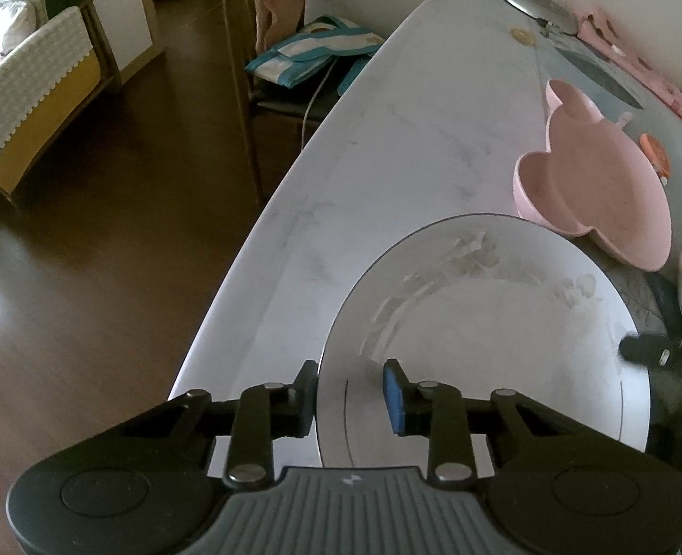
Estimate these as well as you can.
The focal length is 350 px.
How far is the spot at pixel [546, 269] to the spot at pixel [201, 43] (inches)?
About 82.5 in apart.

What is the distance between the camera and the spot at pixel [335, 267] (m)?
Close to 0.204 m.

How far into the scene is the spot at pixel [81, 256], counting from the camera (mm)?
It's 971 mm away.

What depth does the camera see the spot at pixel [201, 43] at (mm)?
It's roughly 1541 mm from the lens.

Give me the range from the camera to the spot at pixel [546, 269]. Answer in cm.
18.5 cm.

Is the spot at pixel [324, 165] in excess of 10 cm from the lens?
Yes.

